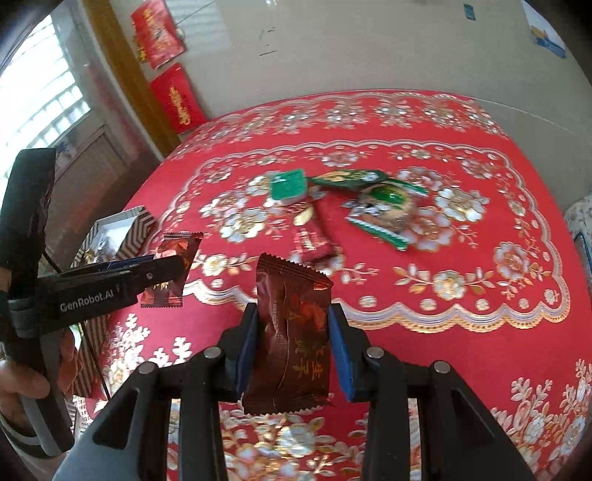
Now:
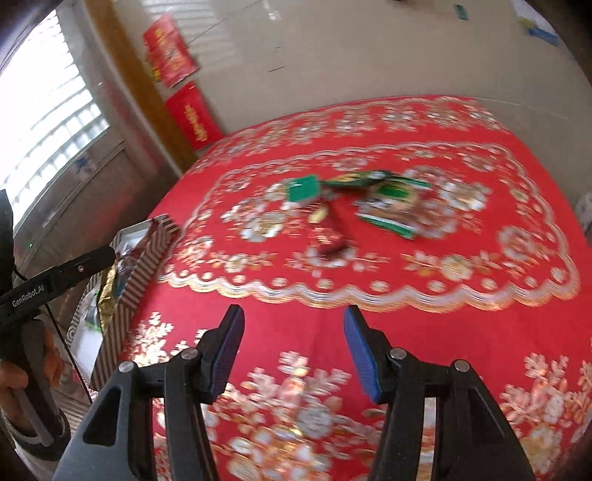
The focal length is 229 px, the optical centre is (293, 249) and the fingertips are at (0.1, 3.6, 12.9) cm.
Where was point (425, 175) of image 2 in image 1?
[420, 178]
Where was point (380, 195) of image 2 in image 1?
[372, 199]
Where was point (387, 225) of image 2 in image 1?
[379, 233]
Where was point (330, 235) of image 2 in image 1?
[316, 240]
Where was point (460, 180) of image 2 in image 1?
[457, 187]
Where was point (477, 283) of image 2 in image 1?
[470, 303]
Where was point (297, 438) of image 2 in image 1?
[281, 455]
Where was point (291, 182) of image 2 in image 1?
[275, 176]
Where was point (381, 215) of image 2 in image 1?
[372, 221]
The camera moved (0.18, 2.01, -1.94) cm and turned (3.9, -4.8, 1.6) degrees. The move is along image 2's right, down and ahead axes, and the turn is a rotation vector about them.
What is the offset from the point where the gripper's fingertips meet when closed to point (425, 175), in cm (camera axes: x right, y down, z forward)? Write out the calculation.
Same point in image 1: (420, 178)
Lens distortion: too large to triangulate
Estimated depth ≈ 24.8 cm
Right of the camera ≈ 17.1 cm
Down from the camera ≈ -9.5 cm
Offset = (right, down, depth) - fingertips = (17.1, -9.5, 24.8) - (0.1, 3.6, 12.9) = (17.0, -13.1, 11.9) cm
Would closing now pinch that exact spot? no
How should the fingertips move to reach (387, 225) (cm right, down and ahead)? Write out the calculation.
Same point in image 1: (379, 233)
Lens distortion: small
Corrected for the turn = (379, 233) rotated by (-3.9, 4.8, -1.6) degrees = (401, 246)
Parallax in y = 246 - 225 = 21 px
Pixels from centre = 246 - 249 = -3 px
Depth = (focal length · move down - pixels from centre · move ahead) / parallax = (229 · 2.01 - (-3) · (-1.94)) / 21 = (460.29 - 5.82) / 21 = 454.47 / 21 = 21.6 cm
Right of the camera ≈ 9.5 cm
Down from the camera ≈ -2.4 cm
Offset = (right, down, depth) - fingertips = (9.5, -2.4, 21.6) - (0.1, 3.6, 12.9) = (9.4, -6.0, 8.7) cm
Would closing now pinch that exact spot? no
